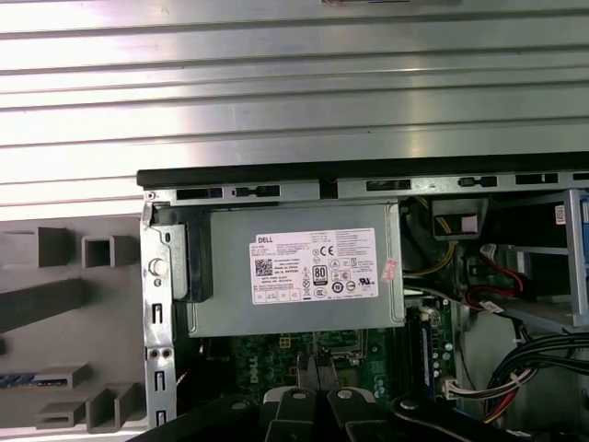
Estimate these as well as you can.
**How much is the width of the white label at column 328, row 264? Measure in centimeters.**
4.2 centimeters

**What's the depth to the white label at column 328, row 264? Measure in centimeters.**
22.4 centimeters

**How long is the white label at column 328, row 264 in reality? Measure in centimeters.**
7.8 centimeters

